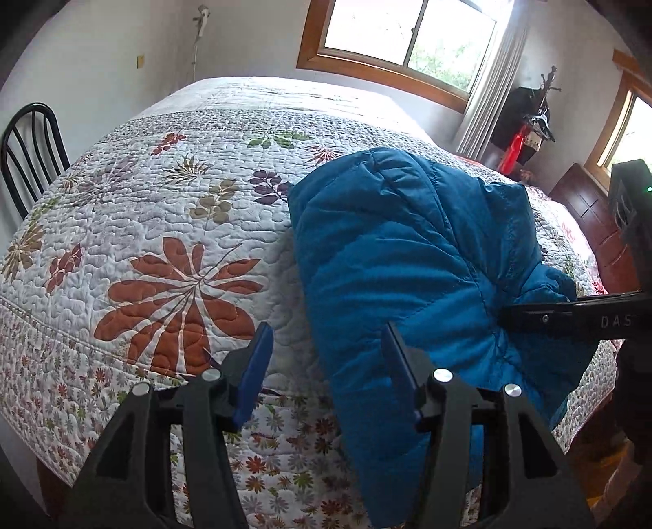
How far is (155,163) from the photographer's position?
13.20 inches

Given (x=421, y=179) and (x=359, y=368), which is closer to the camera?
(x=359, y=368)

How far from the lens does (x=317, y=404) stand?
0.170m

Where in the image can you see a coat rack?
(529, 121)

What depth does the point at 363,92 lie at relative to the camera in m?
0.999

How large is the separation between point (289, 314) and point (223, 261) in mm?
89

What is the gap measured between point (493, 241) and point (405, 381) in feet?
0.446

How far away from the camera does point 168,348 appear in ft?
0.562

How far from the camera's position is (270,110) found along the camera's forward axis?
1.887 feet

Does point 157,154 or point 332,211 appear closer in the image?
point 332,211

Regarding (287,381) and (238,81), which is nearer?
(287,381)

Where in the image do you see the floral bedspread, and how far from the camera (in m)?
[162,227], 0.251 m

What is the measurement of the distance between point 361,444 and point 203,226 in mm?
267

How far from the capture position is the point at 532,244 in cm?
15.0

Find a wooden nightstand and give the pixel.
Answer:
(595,227)

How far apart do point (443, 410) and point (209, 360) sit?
0.176m

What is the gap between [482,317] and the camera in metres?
0.135

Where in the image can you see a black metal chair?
[29, 154]

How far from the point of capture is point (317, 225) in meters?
0.189

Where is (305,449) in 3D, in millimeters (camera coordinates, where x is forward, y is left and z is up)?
(146, 16, -131)

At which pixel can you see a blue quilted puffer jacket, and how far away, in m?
[407, 260], 0.150 m

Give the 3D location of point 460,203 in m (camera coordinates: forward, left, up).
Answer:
(0.164, -0.099, 0.048)
